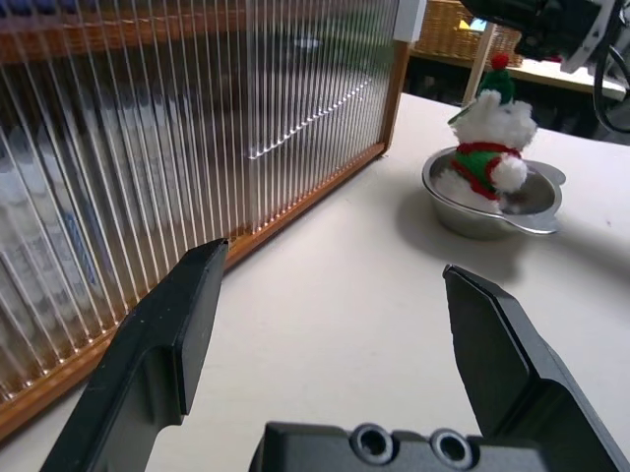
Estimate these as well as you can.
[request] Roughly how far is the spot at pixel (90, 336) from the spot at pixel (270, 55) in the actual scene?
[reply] 17.9 centimeters
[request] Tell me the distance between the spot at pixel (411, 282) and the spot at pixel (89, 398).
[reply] 24.4 centimeters
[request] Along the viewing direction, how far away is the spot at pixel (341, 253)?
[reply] 30.1 centimeters
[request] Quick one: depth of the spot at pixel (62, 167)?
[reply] 15.0 centimeters
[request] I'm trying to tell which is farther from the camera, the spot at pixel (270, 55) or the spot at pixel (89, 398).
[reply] the spot at pixel (270, 55)
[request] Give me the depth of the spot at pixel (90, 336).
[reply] 19.1 centimeters
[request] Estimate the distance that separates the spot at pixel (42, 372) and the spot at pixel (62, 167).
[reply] 9.7 centimeters
